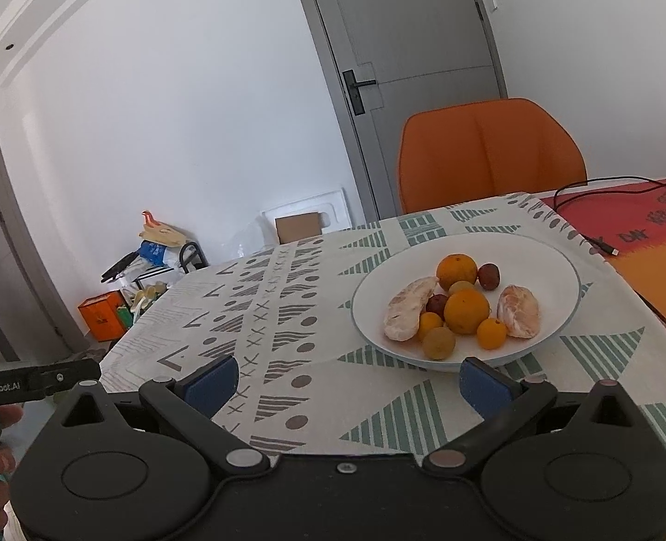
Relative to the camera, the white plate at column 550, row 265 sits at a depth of 28 centimeters.
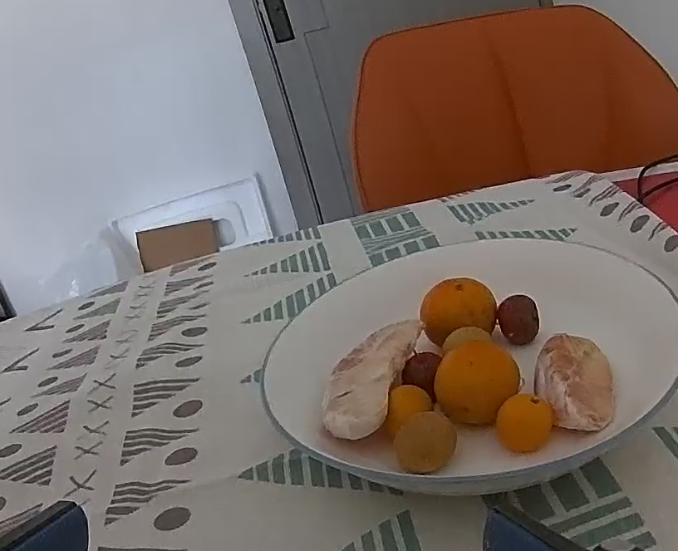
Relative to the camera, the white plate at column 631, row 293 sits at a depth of 30 centimeters.
